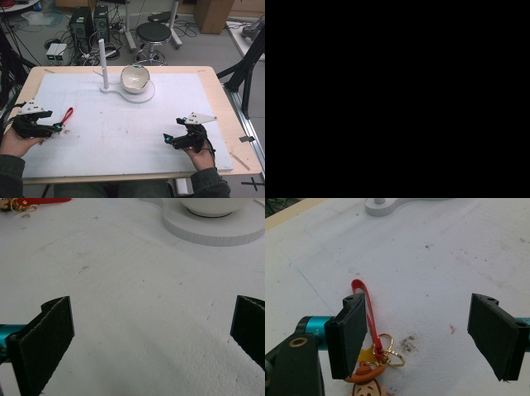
I'm wondering how far the spot at pixel x=518, y=294 is from the keychain located at x=373, y=338. Report lengths in centimetres. Round it. Return JSON.
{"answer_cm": 19}
Of the spot at pixel x=283, y=255 and the spot at pixel x=503, y=366, which sits deeper in the scene? Return JSON.
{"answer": "spot at pixel x=283, y=255"}
How far into the scene is the keychain located at x=373, y=338, counting from the camera, in centimetres? Round it. Return JSON.
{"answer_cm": 19}
Is the spot at pixel x=289, y=271 in front of the spot at pixel x=380, y=221, as seen from the camera? Return JSON.
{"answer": true}
I need to know: is the spot at pixel x=419, y=289 over 60 centimetres from the camera? Return JSON.
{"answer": false}
At what distance from the camera does the spot at pixel x=518, y=294 appear, in centimetres? Round it. Return JSON.
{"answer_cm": 22}
